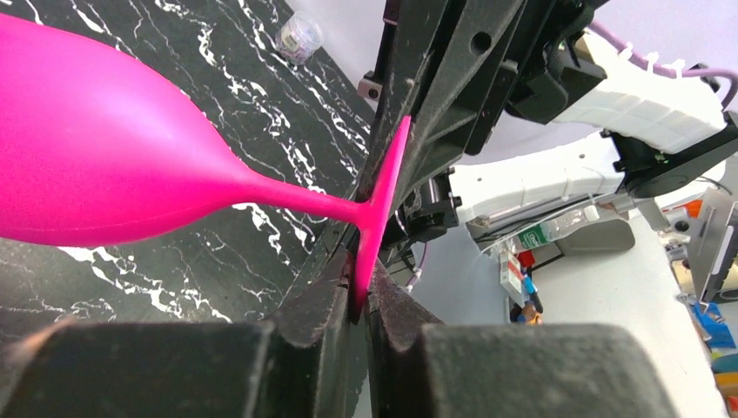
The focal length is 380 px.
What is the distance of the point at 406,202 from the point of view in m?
0.502

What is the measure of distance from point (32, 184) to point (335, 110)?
0.555 metres

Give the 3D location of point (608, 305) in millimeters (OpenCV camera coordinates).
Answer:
(1668, 625, 2517)

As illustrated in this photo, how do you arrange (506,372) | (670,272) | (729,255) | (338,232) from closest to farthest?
1. (506,372)
2. (338,232)
3. (729,255)
4. (670,272)

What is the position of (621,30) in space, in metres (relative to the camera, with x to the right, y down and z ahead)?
(0.416, -0.291, 0.595)

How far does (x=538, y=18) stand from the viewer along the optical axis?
174 millimetres

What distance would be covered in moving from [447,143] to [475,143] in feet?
0.054

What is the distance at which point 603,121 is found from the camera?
1.112 ft

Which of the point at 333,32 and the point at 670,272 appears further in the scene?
the point at 670,272

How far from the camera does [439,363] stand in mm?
37

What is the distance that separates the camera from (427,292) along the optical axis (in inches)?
25.06

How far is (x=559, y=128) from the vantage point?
2.260 feet

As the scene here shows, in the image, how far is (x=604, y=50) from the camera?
30.0 centimetres

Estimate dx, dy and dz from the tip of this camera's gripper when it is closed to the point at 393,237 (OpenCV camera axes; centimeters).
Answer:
(4.8, 1.8, 39.7)

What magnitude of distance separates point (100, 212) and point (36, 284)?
228 mm

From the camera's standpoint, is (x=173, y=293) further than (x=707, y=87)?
No

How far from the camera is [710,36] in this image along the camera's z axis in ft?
1.868

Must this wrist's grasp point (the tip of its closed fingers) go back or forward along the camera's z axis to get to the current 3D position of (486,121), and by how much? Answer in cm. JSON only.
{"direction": "forward", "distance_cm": 4.5}

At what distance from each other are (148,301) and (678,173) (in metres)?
0.547

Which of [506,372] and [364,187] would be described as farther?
[364,187]

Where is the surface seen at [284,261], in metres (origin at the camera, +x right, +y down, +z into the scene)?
(-0.092, 0.058, 0.445)

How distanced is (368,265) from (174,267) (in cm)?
29.3

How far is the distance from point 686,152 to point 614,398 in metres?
0.475

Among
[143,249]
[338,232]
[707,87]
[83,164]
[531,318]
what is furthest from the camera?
[531,318]

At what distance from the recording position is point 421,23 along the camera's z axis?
0.498 feet

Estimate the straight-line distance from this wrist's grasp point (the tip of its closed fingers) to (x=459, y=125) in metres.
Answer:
0.083

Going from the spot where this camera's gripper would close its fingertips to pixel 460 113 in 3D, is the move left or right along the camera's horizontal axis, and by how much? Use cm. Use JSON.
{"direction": "right", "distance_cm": 5.0}
